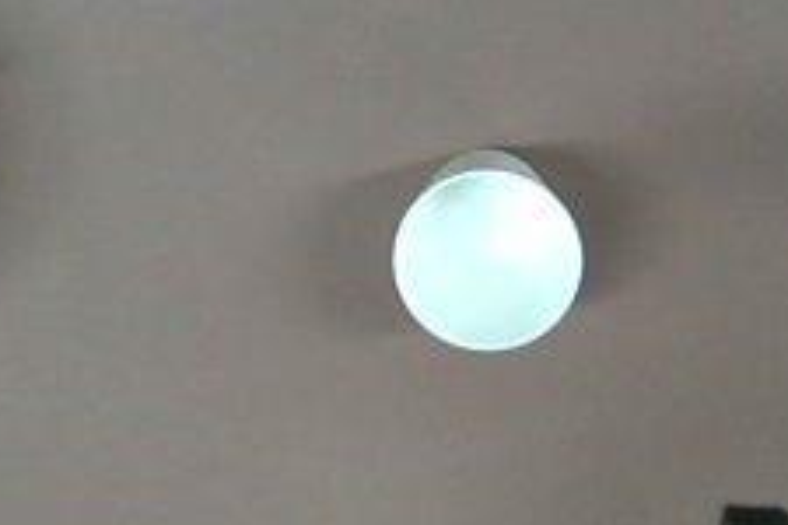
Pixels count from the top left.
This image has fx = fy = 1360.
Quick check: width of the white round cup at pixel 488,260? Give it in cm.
Approximately 7.5 cm.
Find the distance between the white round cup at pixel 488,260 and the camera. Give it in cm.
Approximately 54.9 cm.
